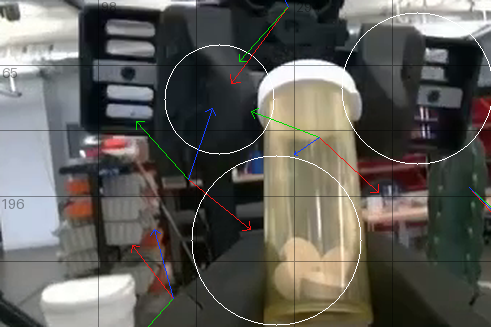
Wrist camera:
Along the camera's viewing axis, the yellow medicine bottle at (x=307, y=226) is 9.7 centimeters out.
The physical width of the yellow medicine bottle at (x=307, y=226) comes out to 2.1 centimeters.
